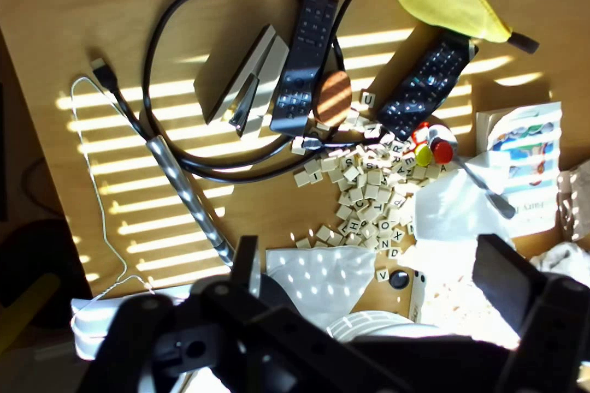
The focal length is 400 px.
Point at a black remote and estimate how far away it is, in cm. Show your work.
Location: (304, 66)
Edge pixels: (286, 60), (321, 70)
Span in pixels = √((321 - 286)² + (70 - 60)²) = 36 px
Real span ≈ 4.6 cm
Distance = focal length × real span / span in pixels = 400 × 4.6 / 36 = 51.1 cm
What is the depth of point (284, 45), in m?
0.49
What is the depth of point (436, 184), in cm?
56.8
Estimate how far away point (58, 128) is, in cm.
48.5
